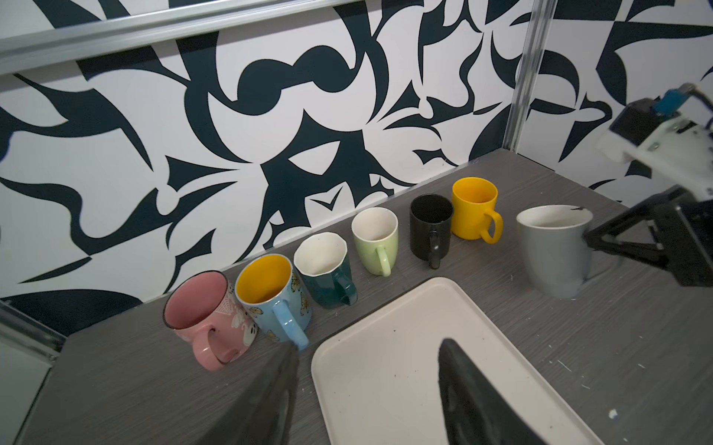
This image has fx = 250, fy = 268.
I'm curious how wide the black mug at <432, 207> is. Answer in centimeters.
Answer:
The black mug at <432, 207>: about 7.3 centimeters.
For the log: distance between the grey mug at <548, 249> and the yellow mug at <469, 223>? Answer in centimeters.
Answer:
That's roughly 17.4 centimeters.
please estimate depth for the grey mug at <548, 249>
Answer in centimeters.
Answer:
Its depth is about 31.5 centimeters.
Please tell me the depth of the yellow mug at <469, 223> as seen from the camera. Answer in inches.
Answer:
Maybe 19.1 inches.
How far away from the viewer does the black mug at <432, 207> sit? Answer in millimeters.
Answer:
About 502 millimeters.
